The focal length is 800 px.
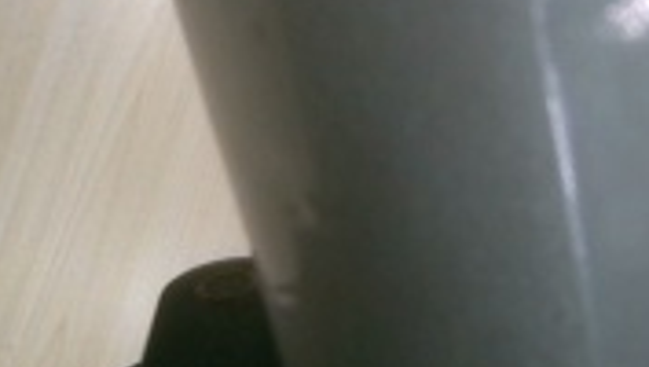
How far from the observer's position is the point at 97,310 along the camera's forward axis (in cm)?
37.4

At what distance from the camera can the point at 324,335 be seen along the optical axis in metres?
0.07

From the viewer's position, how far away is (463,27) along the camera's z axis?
53 mm

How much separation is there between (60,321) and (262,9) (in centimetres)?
31.4

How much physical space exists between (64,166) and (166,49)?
63 millimetres

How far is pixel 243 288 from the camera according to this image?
0.09 metres

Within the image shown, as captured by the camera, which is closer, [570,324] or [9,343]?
[570,324]

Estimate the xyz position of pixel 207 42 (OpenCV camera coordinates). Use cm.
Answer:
(-0.9, -1.1, 6.5)

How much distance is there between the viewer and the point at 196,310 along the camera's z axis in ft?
0.27

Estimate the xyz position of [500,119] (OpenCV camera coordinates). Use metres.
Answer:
(0.012, -0.004, 0.054)

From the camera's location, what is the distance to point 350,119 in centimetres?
5.7

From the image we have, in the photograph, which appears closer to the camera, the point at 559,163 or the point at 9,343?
the point at 559,163

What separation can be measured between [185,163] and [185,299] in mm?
317

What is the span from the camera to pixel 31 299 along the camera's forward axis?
1.060ft

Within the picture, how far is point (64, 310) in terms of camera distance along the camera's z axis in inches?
13.72

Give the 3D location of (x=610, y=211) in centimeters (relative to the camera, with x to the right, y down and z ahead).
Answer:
(2.1, 0.2, 5.6)

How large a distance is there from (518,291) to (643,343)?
0.036ft

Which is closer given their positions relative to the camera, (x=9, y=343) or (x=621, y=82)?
(x=621, y=82)

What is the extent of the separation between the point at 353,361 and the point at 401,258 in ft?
0.03

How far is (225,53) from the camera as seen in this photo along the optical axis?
0.206 ft

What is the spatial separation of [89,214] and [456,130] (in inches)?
11.72
